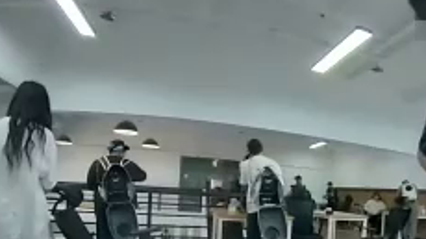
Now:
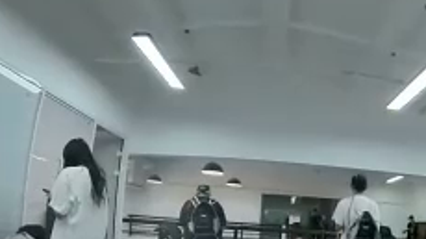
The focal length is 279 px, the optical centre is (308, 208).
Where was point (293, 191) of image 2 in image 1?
[215, 154]
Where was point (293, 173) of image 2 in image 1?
[216, 134]
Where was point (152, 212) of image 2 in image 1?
[60, 176]
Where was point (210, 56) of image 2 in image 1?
[127, 2]
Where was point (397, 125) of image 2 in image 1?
[321, 88]
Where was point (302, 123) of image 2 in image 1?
[223, 80]
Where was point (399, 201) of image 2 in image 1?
[320, 166]
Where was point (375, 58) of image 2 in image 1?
[303, 18]
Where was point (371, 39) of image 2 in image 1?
out of view
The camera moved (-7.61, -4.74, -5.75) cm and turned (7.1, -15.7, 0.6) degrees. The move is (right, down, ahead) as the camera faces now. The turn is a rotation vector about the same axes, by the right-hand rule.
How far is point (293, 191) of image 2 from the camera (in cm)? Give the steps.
Same point in image 1: (215, 154)
Lens distortion: small
Corrected for the turn = (215, 154) rotated by (-7.1, 15.7, -0.6) degrees = (295, 192)
Disparity in x = 295 - 293 = 2 px, too small to triangulate
Depth ~ 597.0 cm
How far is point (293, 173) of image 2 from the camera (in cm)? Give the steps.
Same point in image 1: (216, 134)
Lens distortion: small
Corrected for the turn = (216, 134) rotated by (-7.1, 15.7, -0.6) degrees = (296, 173)
Disparity in x = 296 - 293 = 3 px, too small to triangulate
Depth ~ 596.0 cm
